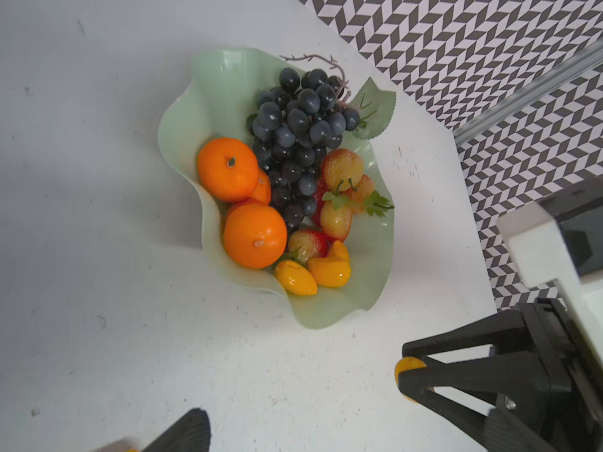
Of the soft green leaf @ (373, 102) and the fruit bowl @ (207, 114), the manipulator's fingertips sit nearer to the fruit bowl.
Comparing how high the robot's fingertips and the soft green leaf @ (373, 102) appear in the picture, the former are lower.
